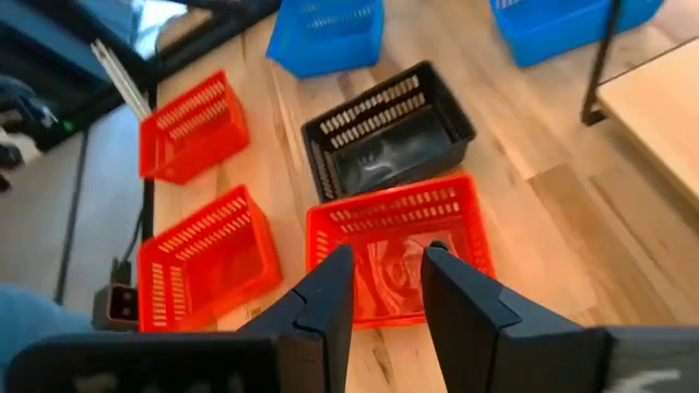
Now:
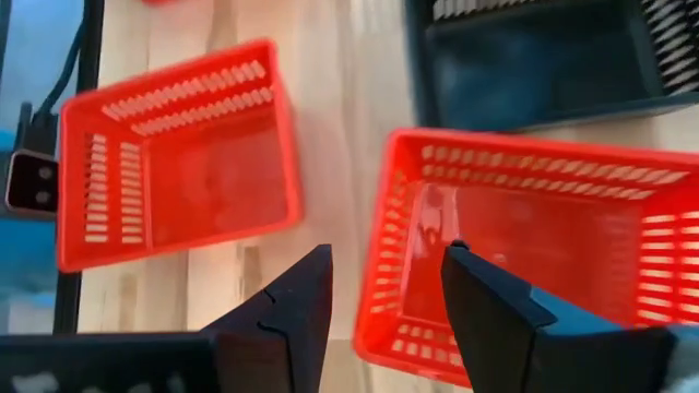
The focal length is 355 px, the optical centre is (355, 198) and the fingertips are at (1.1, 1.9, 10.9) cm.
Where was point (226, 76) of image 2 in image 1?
[225, 210]
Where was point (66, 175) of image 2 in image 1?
[141, 289]
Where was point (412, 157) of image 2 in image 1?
[327, 222]
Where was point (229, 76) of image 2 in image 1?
[227, 210]
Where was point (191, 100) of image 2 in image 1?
[208, 229]
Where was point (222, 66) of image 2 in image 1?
[221, 205]
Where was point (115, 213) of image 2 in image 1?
[170, 308]
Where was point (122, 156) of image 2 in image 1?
[172, 274]
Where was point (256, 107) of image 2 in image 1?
[246, 224]
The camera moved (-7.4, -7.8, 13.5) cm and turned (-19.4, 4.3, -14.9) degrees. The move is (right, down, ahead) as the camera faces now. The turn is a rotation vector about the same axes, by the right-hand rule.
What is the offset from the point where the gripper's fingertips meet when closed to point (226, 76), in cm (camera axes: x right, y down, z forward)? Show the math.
Same point in image 1: (225, 210)
Lens distortion: small
Corrected for the turn = (225, 210) rotated by (19.4, -4.3, 14.9) degrees = (202, 44)
Shift in y = 44 − 76 = -32 px
Pixels from centre = 44 − 198 = -154 px
Depth = (focal length × move down − pixels from centre × move ahead) ÷ shift = (355 × (-7.8) − (-154) × 13.5) ÷ (-32) = (-2769 − (-2079)) ÷ (-32) = -690 ÷ (-32) = 21.6 cm
Right of the camera = (x − centre x) × depth ÷ focal length = (226 − 355) × 21.6 ÷ 355 = -7.8 cm
Down from the camera = (y − centre y) × depth ÷ focal length = (76 − 198) × 21.6 ÷ 355 = -7.4 cm
From the fingertips = (right, down, depth) − fingertips = (-7.8, -7.4, 21.6) − (1.1, 1.9, 10.9) = (-8.9, -9.3, 10.7) cm
If I closed now, would that point be between the fingertips? no
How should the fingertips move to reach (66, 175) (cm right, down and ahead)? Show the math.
Same point in image 1: (141, 289)
Lens distortion: small
Corrected for the turn = (141, 289) rotated by (19.4, -4.3, 14.9) degrees = (102, 105)
Shift in y = 105 − 175 = -70 px
Pixels from centre = 105 − 198 = -93 px
Depth = (focal length × move down − pixels from centre × move ahead) ÷ shift = (355 × (-7.8) − (-93) × 13.5) ÷ (-70) = (-2769 − (-1255.5)) ÷ (-70) = -1513.5 ÷ (-70) = 21.6 cm
Right of the camera ≈ -17.9 cm
Down from the camera ≈ -1.4 cm
From the fingertips = (right, down, depth) − fingertips = (-17.9, -1.4, 21.6) − (1.1, 1.9, 10.9) = (-19.0, -3.3, 10.7) cm
If I closed now, would that point be between the fingertips? no
